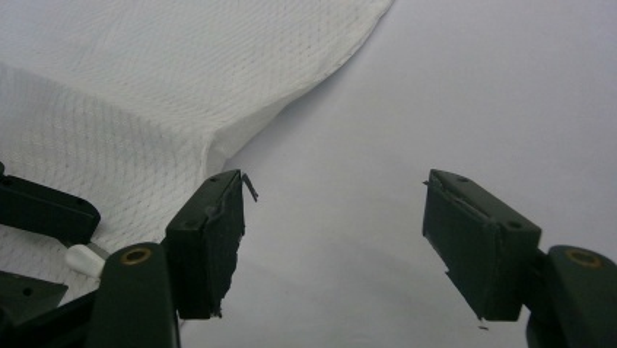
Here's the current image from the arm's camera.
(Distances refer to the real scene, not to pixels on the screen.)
The vector from pixel (394,56) to pixel (496,242) has a length of 166 mm.
In terms of distance to the camera, between pixel (438,139) and pixel (496,242) the larger belongs to pixel (438,139).
From the viewpoint of this photo, pixel (184,255) is 69 mm away.
The z-distance from the camera to pixel (130,123) is 199 mm.
